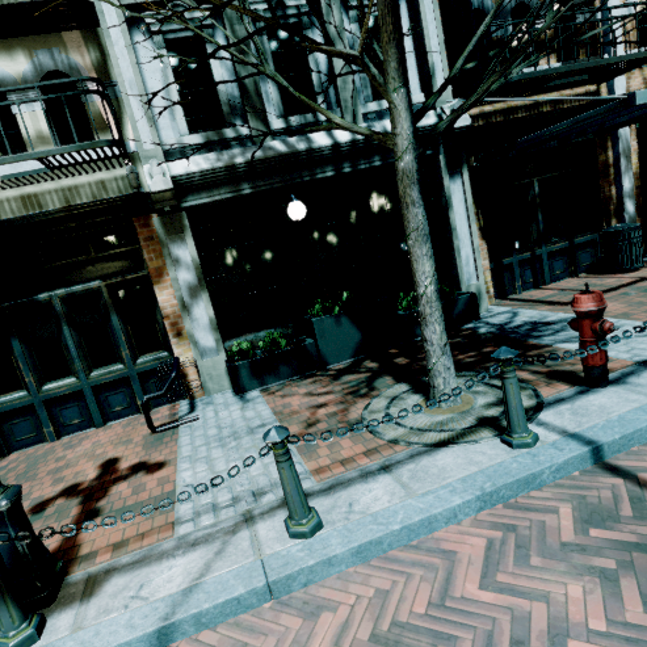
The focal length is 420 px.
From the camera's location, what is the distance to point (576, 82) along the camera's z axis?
834cm

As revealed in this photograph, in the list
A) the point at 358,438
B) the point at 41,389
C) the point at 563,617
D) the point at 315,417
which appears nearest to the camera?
the point at 563,617

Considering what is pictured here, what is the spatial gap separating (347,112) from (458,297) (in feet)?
12.1

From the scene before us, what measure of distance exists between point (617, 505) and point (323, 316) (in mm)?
4544

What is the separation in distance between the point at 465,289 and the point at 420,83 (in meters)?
3.77

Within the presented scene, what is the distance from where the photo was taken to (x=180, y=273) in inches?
261

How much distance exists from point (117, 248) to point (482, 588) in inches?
249

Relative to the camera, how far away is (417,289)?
14.7 feet

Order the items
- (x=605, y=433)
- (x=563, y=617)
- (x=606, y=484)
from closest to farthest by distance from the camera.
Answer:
(x=563, y=617)
(x=606, y=484)
(x=605, y=433)

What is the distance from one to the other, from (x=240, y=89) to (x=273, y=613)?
271 inches

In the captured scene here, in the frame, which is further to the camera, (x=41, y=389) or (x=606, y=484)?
(x=41, y=389)

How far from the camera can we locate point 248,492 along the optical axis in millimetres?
3796

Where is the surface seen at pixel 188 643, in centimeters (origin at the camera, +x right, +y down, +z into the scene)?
(-85, 200, 252)

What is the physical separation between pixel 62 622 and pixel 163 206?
5210 mm

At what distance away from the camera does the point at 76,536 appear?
370 cm

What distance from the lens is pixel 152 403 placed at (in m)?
6.89

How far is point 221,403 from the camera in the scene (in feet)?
21.1

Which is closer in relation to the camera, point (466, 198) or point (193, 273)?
point (193, 273)

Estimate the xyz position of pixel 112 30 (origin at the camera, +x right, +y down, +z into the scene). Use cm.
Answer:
(-307, -422, 593)

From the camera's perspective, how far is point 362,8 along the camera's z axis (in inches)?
123

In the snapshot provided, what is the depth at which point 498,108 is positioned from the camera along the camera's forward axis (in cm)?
839

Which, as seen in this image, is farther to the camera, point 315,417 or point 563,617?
point 315,417

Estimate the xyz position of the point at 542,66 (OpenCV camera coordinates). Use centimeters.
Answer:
(415, -492, 850)
